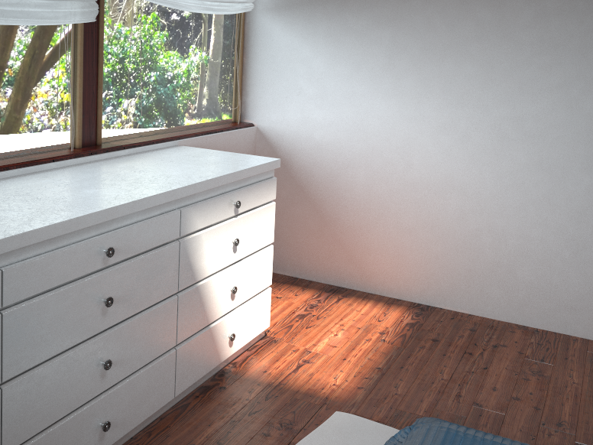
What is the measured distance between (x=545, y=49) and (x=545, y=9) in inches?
8.0

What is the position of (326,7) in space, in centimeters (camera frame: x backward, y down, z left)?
(-374, -124, -17)

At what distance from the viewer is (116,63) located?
3.09m

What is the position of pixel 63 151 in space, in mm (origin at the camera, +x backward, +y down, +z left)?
(-2876, -303, 986)

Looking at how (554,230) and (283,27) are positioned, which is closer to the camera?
(554,230)

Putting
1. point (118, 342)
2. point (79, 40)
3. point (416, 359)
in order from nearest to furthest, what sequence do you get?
1. point (118, 342)
2. point (79, 40)
3. point (416, 359)

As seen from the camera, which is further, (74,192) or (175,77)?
(175,77)

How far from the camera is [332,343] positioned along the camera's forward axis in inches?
132

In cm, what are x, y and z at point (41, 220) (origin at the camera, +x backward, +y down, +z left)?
(-201, -1, 74)

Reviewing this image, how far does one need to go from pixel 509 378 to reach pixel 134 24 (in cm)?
239

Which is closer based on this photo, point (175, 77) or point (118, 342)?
point (118, 342)

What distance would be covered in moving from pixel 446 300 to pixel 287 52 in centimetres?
171

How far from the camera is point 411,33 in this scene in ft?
11.6

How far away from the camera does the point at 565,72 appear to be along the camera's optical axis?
324 cm

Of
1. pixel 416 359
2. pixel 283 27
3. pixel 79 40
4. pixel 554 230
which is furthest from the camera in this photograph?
pixel 283 27

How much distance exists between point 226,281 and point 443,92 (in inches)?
61.9

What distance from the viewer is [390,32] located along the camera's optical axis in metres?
3.60

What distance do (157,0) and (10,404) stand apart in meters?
1.93

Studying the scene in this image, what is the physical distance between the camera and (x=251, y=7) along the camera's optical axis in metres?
3.87

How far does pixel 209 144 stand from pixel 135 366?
1.52 meters

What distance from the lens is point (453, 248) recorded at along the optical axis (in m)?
3.72

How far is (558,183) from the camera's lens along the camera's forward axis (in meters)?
3.39

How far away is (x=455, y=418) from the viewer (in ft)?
9.06
